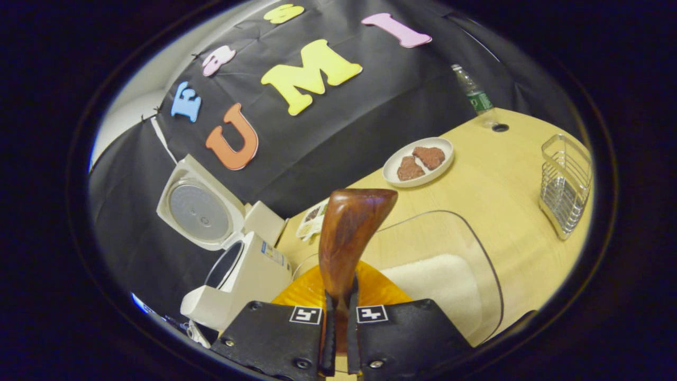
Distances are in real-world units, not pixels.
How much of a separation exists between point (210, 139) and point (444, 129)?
3.447 ft

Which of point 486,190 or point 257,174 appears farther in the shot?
point 257,174

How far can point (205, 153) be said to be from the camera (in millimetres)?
636

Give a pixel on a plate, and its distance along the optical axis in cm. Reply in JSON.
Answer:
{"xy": [419, 162], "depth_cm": 42.0}

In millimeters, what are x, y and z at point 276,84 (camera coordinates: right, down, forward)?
(-264, -519, 532)

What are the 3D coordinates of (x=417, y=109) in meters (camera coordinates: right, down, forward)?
(0.288, -0.356, 0.512)

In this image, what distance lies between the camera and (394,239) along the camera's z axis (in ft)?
0.921

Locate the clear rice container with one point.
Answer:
(449, 264)

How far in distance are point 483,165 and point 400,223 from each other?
8.97 inches

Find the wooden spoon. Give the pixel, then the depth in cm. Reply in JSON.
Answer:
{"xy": [346, 238], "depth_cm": 7.7}

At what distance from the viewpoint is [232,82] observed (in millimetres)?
507

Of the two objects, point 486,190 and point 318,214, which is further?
point 318,214

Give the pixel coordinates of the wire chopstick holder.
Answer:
(565, 185)

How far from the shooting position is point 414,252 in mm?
230

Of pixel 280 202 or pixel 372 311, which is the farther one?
pixel 280 202

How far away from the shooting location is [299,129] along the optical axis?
2.038 ft

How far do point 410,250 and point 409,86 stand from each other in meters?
0.614

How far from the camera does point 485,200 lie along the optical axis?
0.200 metres

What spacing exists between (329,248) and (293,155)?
2.156ft

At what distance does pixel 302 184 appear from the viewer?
0.732m

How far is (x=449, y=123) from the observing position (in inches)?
20.09
